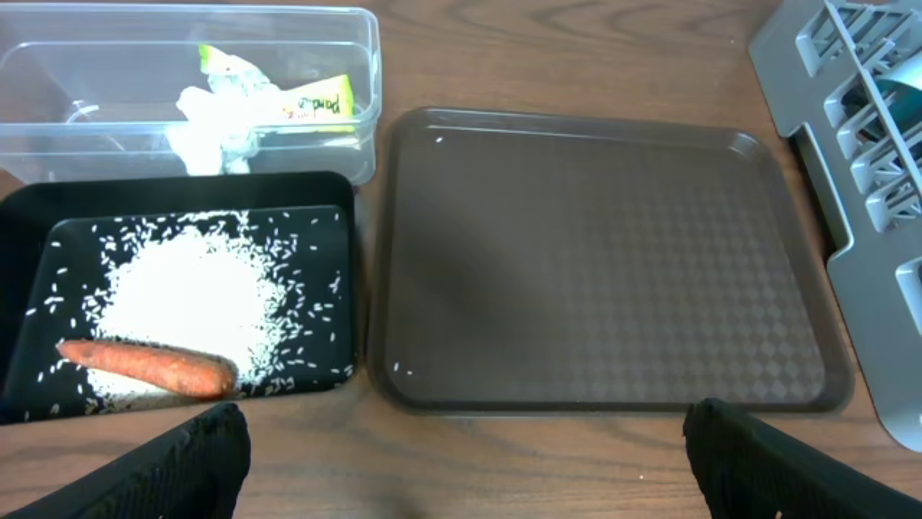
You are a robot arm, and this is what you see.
how much distance between gripper fingers and the dark brown serving tray @ x=600, y=281
Answer: Approx. 0.348 m
